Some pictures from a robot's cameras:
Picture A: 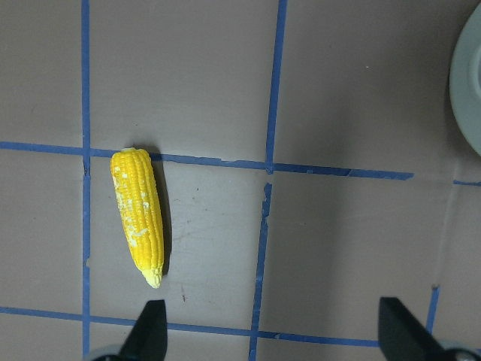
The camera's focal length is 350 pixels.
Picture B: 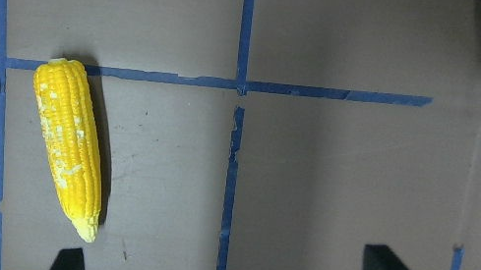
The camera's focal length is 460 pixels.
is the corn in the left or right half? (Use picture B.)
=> left
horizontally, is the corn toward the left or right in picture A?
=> left
